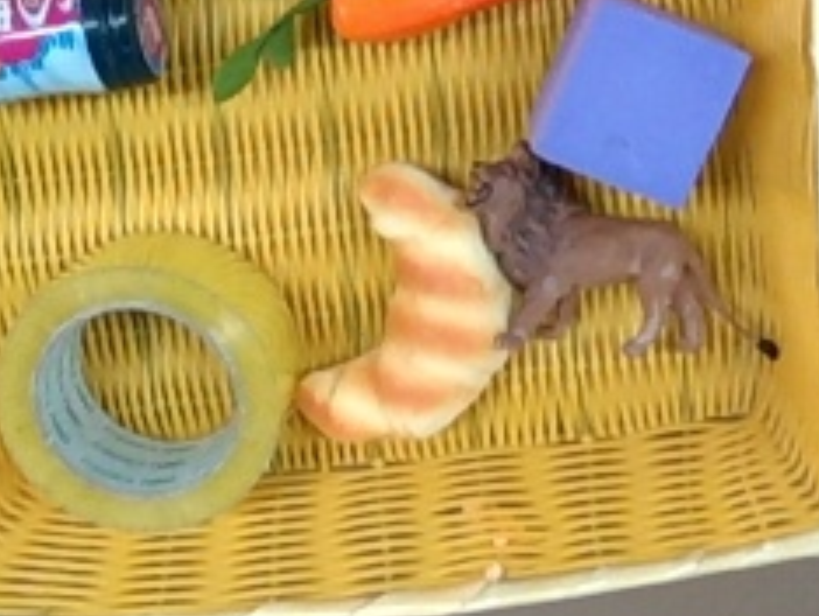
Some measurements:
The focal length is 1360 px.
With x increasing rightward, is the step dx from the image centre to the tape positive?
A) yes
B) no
B
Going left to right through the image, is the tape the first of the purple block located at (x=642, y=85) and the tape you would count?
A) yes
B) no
A
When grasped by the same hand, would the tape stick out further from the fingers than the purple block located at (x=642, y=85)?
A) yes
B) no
A
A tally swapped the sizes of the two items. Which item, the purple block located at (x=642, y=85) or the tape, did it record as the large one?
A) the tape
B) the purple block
B
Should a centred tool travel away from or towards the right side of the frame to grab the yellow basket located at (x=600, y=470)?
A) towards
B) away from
A
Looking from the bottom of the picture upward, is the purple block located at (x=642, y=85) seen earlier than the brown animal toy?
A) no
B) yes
A
